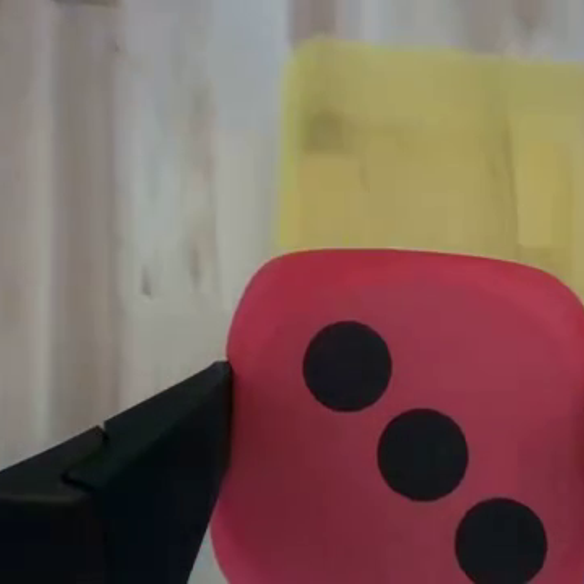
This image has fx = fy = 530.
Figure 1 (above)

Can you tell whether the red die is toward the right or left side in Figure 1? Right
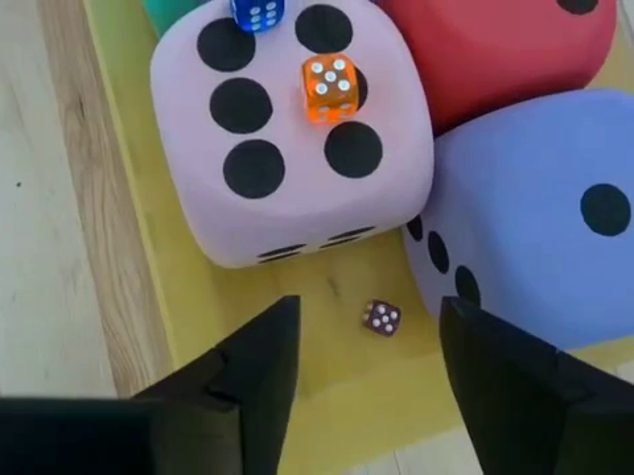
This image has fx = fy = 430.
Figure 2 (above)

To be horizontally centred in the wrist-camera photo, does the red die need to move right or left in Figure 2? Left
